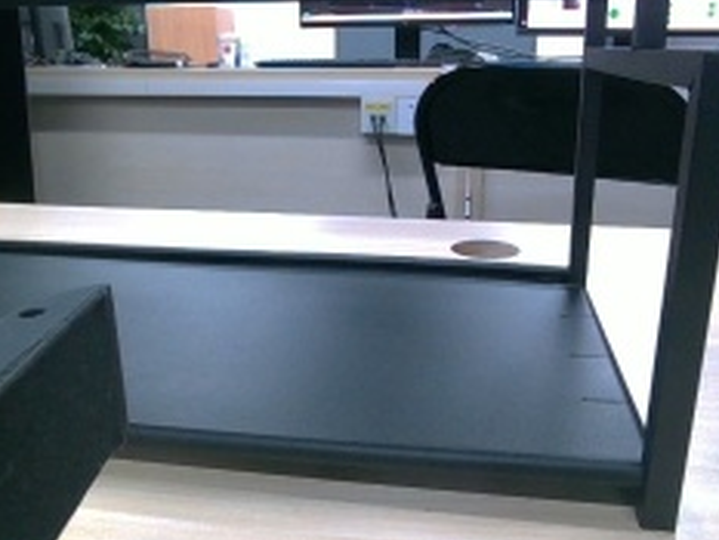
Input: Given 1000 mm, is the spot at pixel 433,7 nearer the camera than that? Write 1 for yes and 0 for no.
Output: 0
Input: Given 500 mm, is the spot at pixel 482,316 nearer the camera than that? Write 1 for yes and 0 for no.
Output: 1
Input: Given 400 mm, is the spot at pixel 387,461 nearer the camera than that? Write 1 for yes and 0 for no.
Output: 1
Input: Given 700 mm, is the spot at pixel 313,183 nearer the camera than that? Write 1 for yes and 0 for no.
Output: 0
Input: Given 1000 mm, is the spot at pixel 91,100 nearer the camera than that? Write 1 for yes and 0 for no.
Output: 0
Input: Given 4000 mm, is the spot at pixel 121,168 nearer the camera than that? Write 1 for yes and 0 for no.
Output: 1
